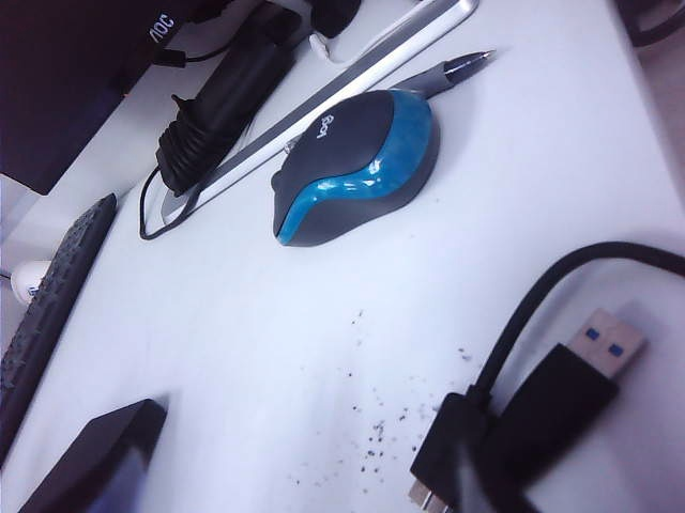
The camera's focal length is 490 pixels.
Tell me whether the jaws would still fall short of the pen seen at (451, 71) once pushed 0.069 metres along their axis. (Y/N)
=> Y
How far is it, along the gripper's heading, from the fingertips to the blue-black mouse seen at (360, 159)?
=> 118 millimetres
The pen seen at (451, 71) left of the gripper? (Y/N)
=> N
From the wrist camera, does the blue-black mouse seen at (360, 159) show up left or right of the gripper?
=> right
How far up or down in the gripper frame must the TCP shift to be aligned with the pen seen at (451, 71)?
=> 39 millimetres up
